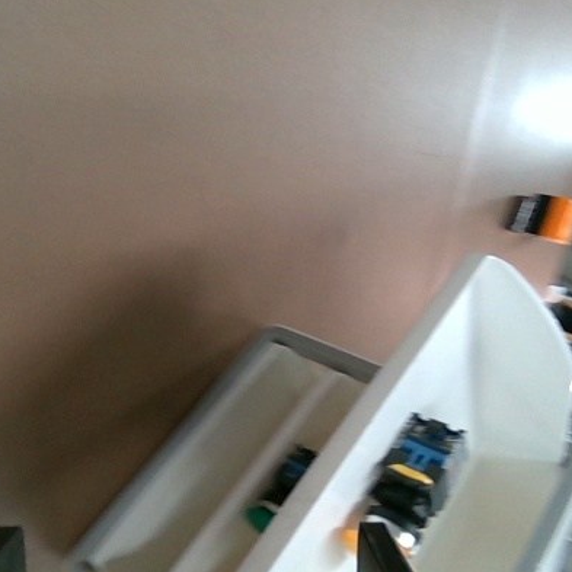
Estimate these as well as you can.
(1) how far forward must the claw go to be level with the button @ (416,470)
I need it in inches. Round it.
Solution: About 6 in.
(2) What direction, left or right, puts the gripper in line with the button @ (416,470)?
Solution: Right.
